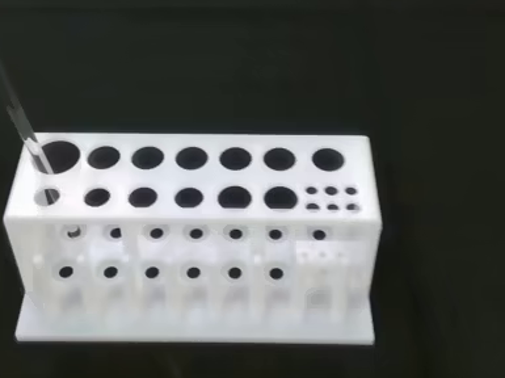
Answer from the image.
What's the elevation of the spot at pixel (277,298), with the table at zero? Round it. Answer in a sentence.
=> It's 2 cm up.
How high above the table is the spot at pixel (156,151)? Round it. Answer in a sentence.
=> It's 8 cm up.
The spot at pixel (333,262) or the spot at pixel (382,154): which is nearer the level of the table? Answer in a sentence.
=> The spot at pixel (382,154) is lower.
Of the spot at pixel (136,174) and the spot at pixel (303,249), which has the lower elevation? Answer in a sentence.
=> The spot at pixel (303,249) is lower.
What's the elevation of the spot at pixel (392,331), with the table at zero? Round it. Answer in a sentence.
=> It's 0 cm up.
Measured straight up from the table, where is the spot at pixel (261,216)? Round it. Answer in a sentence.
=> It's 9 cm up.
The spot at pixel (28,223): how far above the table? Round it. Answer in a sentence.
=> Its height is 8 cm.
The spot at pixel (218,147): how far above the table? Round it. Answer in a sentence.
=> Its height is 9 cm.
